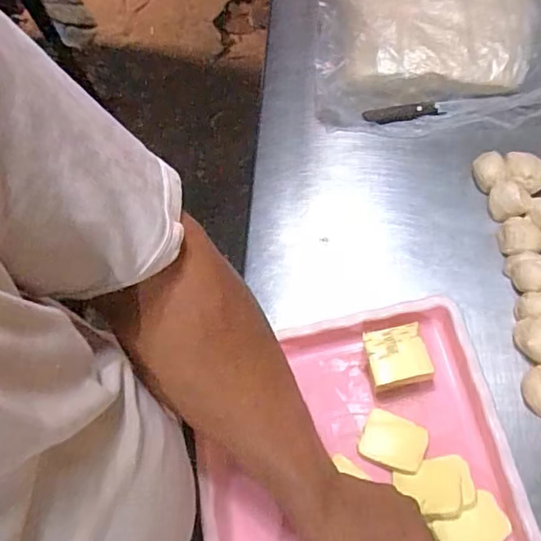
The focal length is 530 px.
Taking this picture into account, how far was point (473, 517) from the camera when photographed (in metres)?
0.464

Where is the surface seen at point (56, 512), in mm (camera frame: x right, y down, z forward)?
(-100, 114, 276)

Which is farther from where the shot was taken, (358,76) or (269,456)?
(358,76)

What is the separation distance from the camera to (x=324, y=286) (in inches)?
23.16

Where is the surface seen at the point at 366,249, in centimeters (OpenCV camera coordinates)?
(11.2, -2.5, 59.7)

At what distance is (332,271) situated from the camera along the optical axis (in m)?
0.593

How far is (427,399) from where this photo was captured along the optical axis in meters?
0.510

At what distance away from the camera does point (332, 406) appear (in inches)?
21.04

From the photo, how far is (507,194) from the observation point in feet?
1.842

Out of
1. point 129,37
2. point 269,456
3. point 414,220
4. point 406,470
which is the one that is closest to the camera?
point 269,456

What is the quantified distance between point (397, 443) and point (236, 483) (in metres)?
0.149

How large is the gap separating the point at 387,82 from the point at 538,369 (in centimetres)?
37.3

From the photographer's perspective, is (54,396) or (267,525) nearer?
(54,396)

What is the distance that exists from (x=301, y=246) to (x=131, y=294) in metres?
0.302

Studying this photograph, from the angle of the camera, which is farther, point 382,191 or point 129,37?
point 129,37

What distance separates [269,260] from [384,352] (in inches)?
7.15

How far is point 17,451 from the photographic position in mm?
231

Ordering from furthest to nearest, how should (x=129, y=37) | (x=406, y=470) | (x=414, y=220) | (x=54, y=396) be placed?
(x=129, y=37) → (x=414, y=220) → (x=406, y=470) → (x=54, y=396)

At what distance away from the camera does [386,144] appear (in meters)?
0.639

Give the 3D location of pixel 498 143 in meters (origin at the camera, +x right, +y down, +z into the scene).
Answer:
(0.288, -0.160, 0.621)

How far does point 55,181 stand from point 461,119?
536mm

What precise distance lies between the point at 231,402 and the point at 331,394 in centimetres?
20.2

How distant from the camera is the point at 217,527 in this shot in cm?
48.8
